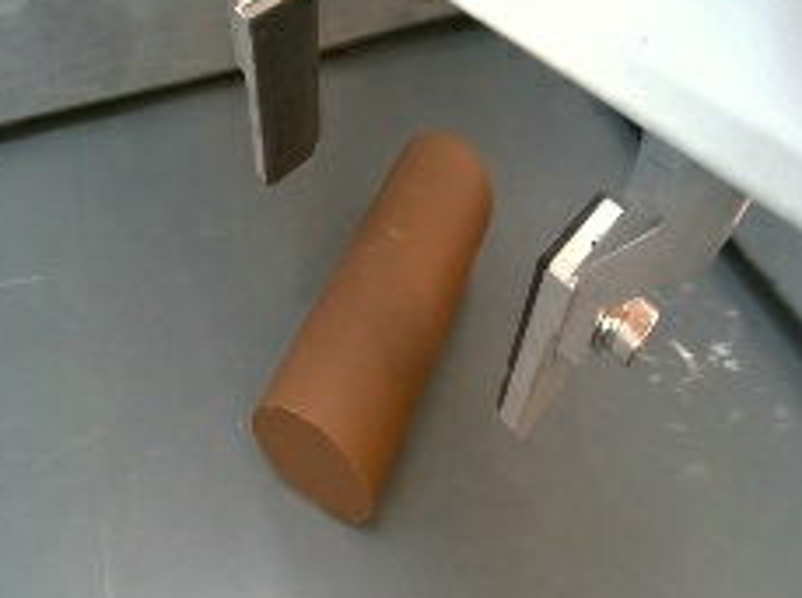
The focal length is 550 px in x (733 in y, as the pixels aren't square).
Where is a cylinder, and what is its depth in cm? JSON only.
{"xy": [330, 421], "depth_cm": 14.4}
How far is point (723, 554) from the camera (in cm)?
17.1
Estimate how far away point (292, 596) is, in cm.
16.3
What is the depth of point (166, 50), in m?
0.256
